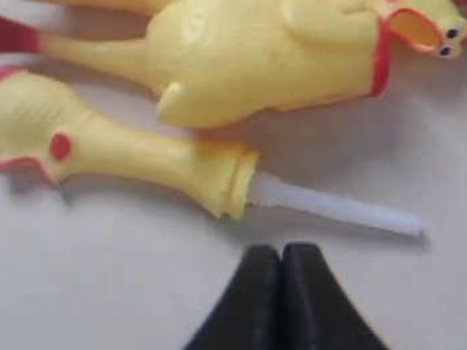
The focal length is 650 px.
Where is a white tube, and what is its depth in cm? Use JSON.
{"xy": [270, 192], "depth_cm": 35.6}
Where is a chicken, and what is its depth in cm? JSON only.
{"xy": [237, 45], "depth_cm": 31.1}
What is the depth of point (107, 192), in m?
0.364
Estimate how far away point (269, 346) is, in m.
0.086
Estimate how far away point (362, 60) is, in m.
0.334
